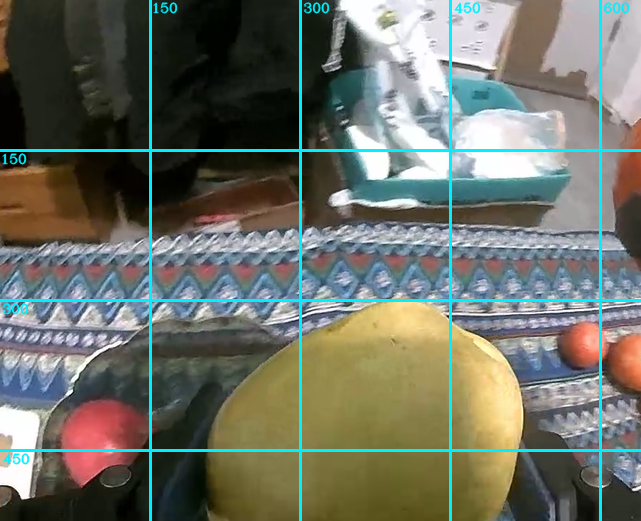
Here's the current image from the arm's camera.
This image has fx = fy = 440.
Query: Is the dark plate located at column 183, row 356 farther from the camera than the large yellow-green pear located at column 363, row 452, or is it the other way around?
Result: The dark plate
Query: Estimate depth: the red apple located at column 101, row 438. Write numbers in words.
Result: Nine inches
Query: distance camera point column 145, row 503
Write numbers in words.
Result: Three inches
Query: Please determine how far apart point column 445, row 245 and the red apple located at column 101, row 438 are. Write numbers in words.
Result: Fourteen inches
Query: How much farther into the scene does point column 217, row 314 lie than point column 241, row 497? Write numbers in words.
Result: Twelve inches
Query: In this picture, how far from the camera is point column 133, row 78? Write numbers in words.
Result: Eighteen inches
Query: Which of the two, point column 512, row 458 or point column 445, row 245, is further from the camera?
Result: Point column 445, row 245
